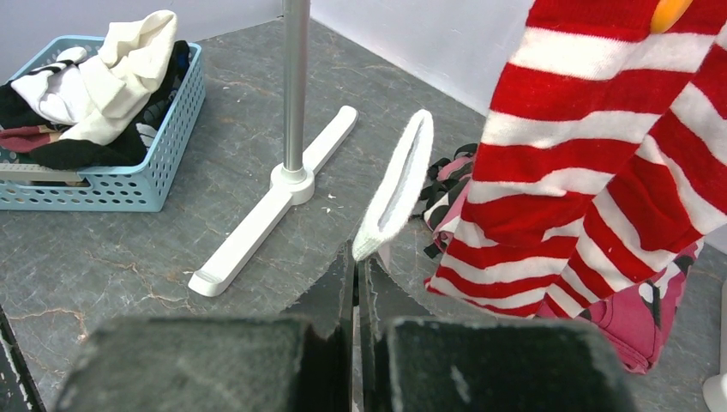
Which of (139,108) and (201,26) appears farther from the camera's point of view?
(201,26)

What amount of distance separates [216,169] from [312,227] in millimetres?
169

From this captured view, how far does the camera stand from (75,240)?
16.52 inches

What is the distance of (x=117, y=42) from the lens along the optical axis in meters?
0.45

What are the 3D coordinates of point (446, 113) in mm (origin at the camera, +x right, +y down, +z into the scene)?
(153, -169, 668)

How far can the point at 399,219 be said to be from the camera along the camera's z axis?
0.11m

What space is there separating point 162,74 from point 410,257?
37.8cm

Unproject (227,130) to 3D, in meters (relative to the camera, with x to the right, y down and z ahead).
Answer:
(-0.208, -0.118, 0.574)

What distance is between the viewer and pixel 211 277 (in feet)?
1.25

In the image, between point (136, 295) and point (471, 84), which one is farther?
point (471, 84)

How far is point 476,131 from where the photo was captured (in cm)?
64.1

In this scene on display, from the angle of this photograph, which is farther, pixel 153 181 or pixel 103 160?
pixel 153 181

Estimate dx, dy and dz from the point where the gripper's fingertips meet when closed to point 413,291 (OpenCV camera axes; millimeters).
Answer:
(61, 79, 272)

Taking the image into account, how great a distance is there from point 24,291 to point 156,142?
0.651 ft

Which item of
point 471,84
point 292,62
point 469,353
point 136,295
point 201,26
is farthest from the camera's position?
point 201,26

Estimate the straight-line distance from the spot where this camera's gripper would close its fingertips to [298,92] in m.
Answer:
0.28

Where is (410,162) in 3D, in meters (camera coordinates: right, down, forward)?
(0.017, -0.016, 0.129)

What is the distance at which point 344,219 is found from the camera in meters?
0.48

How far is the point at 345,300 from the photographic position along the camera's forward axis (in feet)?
0.29

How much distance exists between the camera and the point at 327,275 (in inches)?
4.15

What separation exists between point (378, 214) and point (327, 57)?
2.362 ft

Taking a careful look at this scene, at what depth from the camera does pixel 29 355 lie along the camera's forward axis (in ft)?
1.10

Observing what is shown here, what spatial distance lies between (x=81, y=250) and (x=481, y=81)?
2.172 feet

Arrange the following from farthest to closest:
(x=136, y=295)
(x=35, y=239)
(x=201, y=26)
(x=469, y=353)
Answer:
(x=201, y=26) → (x=35, y=239) → (x=136, y=295) → (x=469, y=353)

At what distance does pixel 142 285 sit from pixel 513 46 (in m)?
0.64

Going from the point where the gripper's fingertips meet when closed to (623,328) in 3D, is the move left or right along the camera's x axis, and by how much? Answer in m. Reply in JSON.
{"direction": "right", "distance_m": 0.267}

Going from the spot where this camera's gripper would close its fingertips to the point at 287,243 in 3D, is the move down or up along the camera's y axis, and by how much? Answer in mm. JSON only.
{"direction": "down", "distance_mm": 27}
